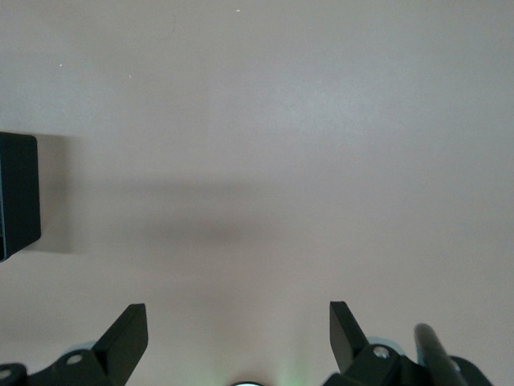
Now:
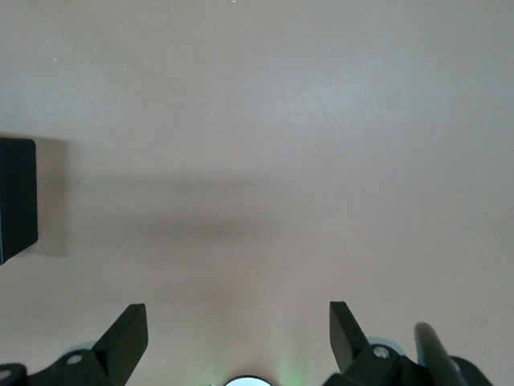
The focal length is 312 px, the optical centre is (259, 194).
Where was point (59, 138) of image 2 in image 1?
[62, 143]
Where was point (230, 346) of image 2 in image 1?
[231, 351]
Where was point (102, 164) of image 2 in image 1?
[105, 169]
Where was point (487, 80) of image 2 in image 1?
[486, 90]
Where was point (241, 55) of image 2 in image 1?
[244, 62]
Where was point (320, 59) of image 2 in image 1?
[322, 68]
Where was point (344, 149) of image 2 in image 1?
[346, 156]
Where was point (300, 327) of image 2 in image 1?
[300, 333]
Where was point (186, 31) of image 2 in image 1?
[191, 39]
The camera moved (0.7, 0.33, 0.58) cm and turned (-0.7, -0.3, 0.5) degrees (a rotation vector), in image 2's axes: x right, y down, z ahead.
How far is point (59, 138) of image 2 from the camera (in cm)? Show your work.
Match in image 1: (62, 143)
Lens distortion: small
With the camera's turn undone = (62, 143) rotated by (0.7, 0.3, -0.5) degrees = (63, 141)
Disparity in x = 63 - 59 = 4 px, too small to triangulate
Depth by eye ≈ 62.2 cm
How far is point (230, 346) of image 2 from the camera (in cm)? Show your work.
Match in image 1: (231, 351)
Lens distortion: small
With the camera's turn undone = (231, 351) rotated by (0.7, 0.3, -0.5) degrees = (234, 346)
Disparity in x = 234 - 230 = 4 px, too small to triangulate
Depth by eye ≈ 69.1 cm
